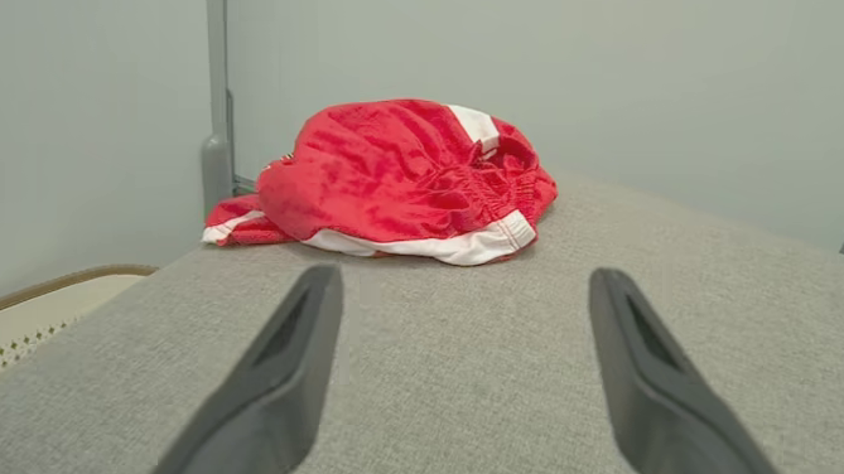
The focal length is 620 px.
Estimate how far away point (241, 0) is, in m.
0.965
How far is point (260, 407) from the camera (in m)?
0.077
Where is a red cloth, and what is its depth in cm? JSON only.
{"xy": [409, 177], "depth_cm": 46.2}
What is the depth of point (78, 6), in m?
0.603
